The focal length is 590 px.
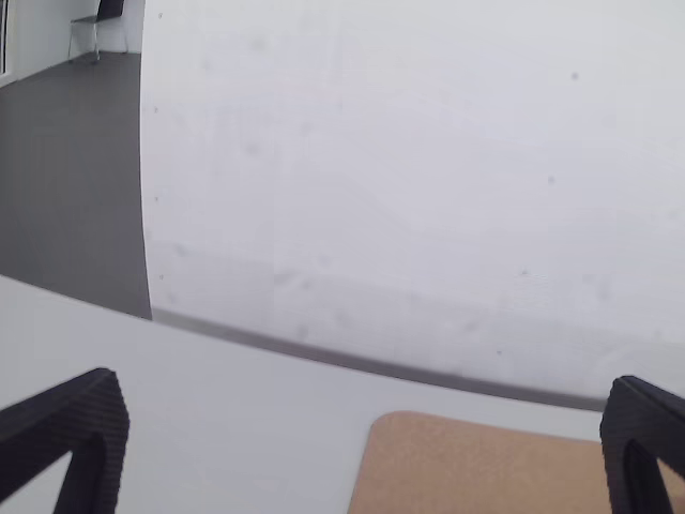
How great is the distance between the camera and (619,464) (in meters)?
0.089

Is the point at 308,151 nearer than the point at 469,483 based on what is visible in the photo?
No

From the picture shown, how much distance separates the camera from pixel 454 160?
0.634 m

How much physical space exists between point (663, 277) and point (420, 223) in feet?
1.036

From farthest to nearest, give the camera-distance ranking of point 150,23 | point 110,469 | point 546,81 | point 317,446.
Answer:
point 150,23
point 546,81
point 317,446
point 110,469

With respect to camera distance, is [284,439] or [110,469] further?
[284,439]

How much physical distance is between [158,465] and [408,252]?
385 millimetres

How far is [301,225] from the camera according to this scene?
712 mm

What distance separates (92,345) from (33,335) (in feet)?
0.273

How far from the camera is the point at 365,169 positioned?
660mm

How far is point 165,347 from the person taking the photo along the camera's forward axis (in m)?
0.602

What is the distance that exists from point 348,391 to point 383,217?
211mm

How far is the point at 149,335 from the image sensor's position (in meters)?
0.615

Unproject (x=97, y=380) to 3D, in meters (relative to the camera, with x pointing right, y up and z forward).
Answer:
(-0.044, -0.018, 0.085)

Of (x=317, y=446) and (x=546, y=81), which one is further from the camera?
(x=546, y=81)

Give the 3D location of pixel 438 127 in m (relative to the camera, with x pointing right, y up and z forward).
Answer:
(0.074, 0.150, 0.619)

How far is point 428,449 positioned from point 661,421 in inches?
18.73

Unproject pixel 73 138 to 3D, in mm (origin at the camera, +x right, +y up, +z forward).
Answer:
(-961, 418, 1650)

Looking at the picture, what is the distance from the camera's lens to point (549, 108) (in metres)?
0.583

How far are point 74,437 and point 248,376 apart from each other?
1.719ft

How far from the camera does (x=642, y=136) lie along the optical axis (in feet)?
1.883

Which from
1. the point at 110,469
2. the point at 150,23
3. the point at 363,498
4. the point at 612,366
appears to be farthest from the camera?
the point at 612,366

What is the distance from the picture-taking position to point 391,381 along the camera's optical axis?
1.990ft
